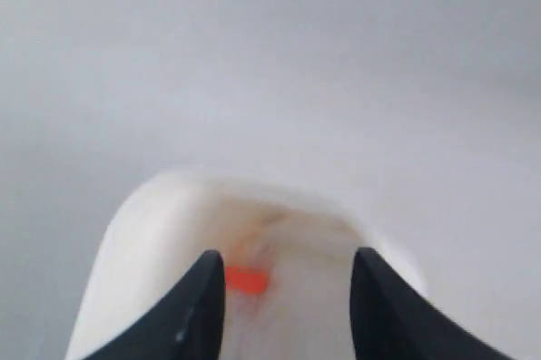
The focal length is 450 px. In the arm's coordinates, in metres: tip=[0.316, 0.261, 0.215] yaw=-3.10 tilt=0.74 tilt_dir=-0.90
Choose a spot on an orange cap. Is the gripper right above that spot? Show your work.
Orange cap: at (247, 279)
Spot straight below the gripper: (437, 274)
Error right in the image ≈ -0.140 m
Error up in the image ≈ -0.008 m
Image right, in the arm's axes = (cos(yaw), sin(yaw)) = (cos(-3.10), sin(-3.10)) = (-0.999, -0.042)
Image up, in the arm's axes = (-sin(yaw), cos(yaw)) = (0.042, -0.999)
Move = error right * image right + error up * image up = -0.140 * (-0.999, -0.042) + (-0.008) * (0.042, -0.999) = (0.140, 0.014) m
Goal = tip + move = (0.316, 0.261) + (0.140, 0.014) = (0.456, 0.275) m
Distance to move = sqrt(0.140^2 + 0.014^2) = 0.141 m
Lined up (within 0.02 m)? 0.141 >= 0.02, so no
